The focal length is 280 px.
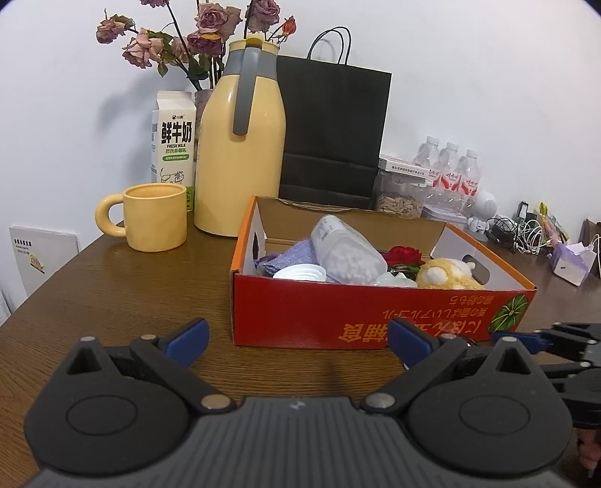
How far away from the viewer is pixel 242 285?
7.62 inches

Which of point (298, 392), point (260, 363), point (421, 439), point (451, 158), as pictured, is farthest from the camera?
point (451, 158)

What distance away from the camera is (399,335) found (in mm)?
123

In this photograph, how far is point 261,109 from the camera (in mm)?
364

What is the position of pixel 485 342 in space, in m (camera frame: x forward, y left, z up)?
(0.253, -0.210, -0.103)

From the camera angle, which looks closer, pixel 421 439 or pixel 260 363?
pixel 421 439

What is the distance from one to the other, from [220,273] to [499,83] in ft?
2.828

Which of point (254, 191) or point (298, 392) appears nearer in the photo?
point (298, 392)

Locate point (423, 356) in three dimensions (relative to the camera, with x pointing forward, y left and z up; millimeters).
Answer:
(99, -50, -42)

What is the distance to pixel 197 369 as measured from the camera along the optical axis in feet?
0.627

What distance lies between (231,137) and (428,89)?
525 millimetres

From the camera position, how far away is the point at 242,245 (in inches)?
9.16

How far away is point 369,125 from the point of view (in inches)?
19.43

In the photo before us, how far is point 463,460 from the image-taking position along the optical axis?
0.035 metres

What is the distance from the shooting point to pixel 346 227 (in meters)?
0.282

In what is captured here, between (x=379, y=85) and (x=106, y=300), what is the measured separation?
1.829 ft

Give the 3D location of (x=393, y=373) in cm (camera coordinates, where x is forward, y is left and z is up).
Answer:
(21.2, -8.0, -10.4)

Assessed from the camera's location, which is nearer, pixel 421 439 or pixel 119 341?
pixel 421 439

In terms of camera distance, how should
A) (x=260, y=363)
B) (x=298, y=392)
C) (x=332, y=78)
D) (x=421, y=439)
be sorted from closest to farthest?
(x=421, y=439), (x=298, y=392), (x=260, y=363), (x=332, y=78)

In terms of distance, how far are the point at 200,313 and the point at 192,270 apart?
0.277 feet

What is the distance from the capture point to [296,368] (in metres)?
0.209

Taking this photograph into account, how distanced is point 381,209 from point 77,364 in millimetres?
566

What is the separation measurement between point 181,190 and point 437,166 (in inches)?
22.87
